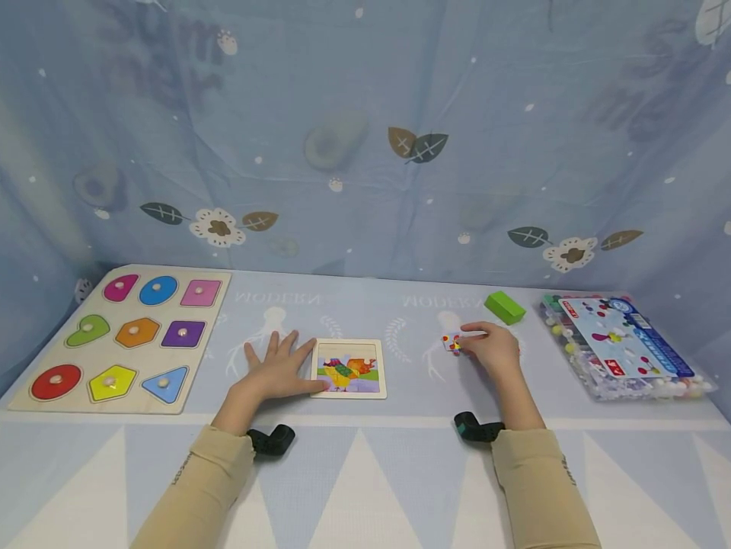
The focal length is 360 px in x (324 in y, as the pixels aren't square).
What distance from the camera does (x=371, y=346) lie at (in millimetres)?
580

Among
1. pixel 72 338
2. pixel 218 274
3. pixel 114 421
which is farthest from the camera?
pixel 218 274

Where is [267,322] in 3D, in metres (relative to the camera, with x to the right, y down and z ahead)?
(-0.166, 0.090, 0.593)

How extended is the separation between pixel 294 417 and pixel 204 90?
0.486 metres

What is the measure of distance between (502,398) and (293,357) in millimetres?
281

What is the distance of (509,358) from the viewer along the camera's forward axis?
19.34 inches

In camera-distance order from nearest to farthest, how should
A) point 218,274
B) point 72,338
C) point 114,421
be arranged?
point 114,421 < point 72,338 < point 218,274

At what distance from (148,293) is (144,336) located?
0.102 m

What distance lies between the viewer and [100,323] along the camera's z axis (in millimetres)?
548

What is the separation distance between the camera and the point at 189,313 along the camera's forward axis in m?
0.585

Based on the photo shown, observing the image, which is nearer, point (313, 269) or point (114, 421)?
point (114, 421)

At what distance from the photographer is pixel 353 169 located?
21.26 inches

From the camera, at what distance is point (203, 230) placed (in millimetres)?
617

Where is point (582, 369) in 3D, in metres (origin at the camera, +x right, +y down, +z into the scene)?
(0.328, 0.160, 0.570)

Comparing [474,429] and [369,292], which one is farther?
[369,292]

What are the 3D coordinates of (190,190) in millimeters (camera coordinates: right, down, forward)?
(-282, -150, 559)

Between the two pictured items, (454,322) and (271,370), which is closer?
(271,370)

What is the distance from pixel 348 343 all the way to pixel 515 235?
1.162 ft

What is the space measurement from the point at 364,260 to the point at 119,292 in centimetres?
44.1

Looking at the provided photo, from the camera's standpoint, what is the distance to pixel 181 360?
51.7cm

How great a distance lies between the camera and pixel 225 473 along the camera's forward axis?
0.362 m

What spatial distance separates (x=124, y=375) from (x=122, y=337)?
8.3cm

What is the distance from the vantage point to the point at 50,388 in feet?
1.512
